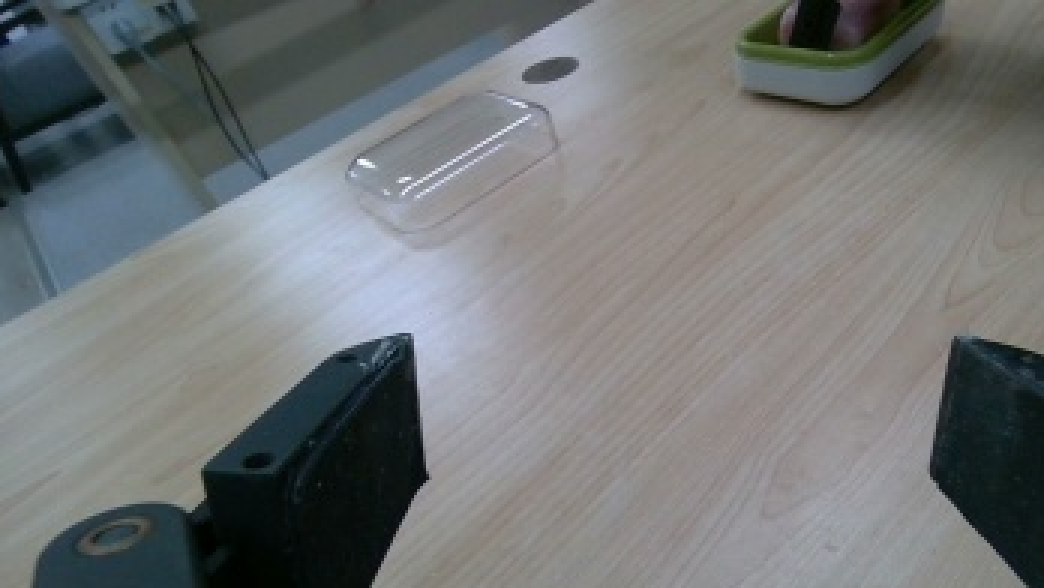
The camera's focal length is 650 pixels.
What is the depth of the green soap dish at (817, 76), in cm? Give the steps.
Real size ~ 10.8 cm
Opposite edges: (739, 59), (916, 50)
Size in pixels = sqrt((916 - 739)**2 + (59 - 50)**2) = 177 px
Depth = focal length * real size / size in pixels = 650 * 10.8 / 177 = 39.7 cm
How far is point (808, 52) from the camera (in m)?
0.38
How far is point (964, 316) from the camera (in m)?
0.27
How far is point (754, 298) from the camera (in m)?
0.30
